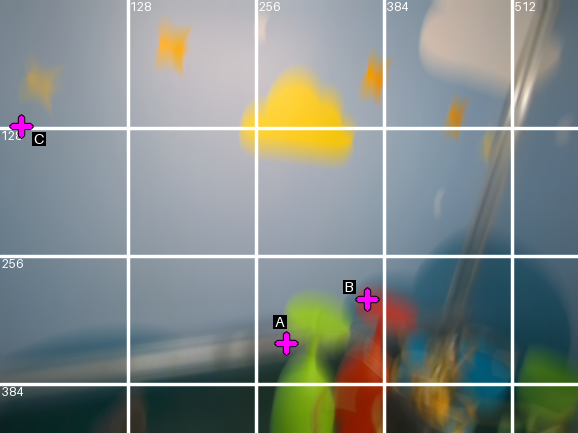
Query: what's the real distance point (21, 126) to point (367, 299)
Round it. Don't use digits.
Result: twenty-two inches
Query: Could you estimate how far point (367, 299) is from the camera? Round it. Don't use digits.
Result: fourteen inches
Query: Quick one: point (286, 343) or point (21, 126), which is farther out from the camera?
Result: point (286, 343)
